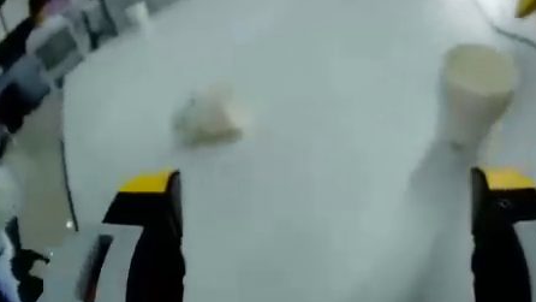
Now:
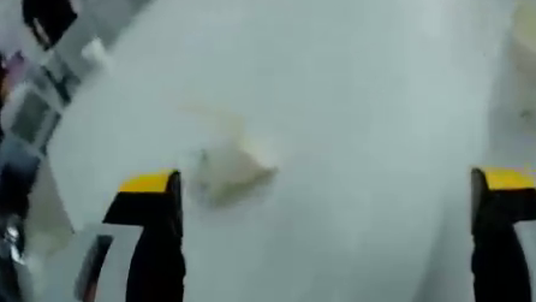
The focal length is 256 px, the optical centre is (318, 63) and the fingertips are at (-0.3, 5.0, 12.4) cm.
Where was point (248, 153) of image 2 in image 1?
[227, 112]
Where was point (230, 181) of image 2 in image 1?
[204, 127]
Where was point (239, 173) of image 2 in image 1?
[215, 125]
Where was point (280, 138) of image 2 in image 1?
[257, 110]
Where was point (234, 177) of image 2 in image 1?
[209, 126]
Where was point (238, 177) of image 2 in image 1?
[212, 127]
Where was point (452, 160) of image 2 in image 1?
[389, 171]
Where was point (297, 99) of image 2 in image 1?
[283, 90]
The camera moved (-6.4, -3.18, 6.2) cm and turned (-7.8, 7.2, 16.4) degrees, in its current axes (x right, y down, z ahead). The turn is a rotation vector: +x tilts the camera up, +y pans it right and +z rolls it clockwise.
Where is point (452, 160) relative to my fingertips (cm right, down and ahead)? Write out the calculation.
In image 1: (389, 171)
Lens distortion: too large to triangulate
Depth by eye ≈ 20.0 cm
Right of the camera ≈ 12.3 cm
Down from the camera ≈ 8.9 cm
Offset = (right, down, depth) - fingertips = (12.3, 8.9, 20.0) - (-0.3, 5.0, 12.4) = (12.6, 3.9, 7.6) cm
Would the fingertips close on that exact spot? no
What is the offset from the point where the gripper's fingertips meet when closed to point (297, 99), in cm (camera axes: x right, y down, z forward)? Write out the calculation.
In image 1: (283, 90)
Lens distortion: small
With the camera's turn undone = (283, 90) rotated by (7.8, -7.2, -16.4) degrees = (255, 69)
Shift in x = 255 - 297 = -42 px
Pixels from centre = 255 - 318 = -63 px
Depth = (focal length * move right - pixels from centre * move ahead) / shift = (256 * (-6.4) - (-63) * 6.2) / (-42) = (-1638.4 - (-390.6)) / (-42) = -1247.8 / (-42) = 29.7 cm
Right of the camera = (x - centre x) * depth / focal length = (297 - 318) * 29.7 / 256 = -2.4 cm
Down from the camera = (y - centre y) * depth / focal length = (99 - 63) * 29.7 / 256 = 4.2 cm
Offset = (right, down, depth) - fingertips = (-2.4, 4.2, 29.7) - (-0.3, 5.0, 12.4) = (-2.1, -0.8, 17.3) cm
Would the fingertips close on that exact spot? no
